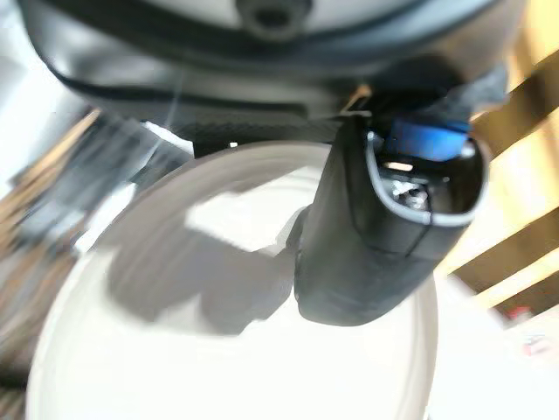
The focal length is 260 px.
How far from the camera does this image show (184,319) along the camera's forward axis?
0.118 metres

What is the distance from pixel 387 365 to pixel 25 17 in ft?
0.602

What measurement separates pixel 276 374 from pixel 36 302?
14.5 cm

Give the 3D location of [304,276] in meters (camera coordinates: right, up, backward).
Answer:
(0.004, -0.018, -0.085)

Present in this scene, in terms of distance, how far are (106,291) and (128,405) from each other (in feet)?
0.161

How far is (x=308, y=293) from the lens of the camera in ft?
0.290

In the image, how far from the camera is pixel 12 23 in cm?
19.1

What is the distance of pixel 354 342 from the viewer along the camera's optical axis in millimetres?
148

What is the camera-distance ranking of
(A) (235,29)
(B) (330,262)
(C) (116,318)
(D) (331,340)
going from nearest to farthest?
(A) (235,29)
(B) (330,262)
(C) (116,318)
(D) (331,340)

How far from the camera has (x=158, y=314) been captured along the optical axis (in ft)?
0.372

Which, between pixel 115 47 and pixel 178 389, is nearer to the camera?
pixel 115 47

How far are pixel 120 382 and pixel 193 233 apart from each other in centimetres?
6.5

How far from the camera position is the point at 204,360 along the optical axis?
0.397 feet

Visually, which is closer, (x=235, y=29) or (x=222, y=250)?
(x=235, y=29)

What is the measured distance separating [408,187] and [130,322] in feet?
0.378

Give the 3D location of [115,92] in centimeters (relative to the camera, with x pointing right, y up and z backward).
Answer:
(-3.6, 2.7, -5.5)

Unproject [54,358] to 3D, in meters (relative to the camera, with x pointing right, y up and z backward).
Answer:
(-0.082, -0.047, -0.092)

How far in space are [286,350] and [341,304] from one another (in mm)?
73

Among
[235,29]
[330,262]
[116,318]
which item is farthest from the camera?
[116,318]

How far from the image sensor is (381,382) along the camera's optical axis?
0.482ft

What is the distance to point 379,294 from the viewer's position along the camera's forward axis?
2.53 inches

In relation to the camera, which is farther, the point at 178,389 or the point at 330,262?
the point at 178,389

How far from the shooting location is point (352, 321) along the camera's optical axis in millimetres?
87
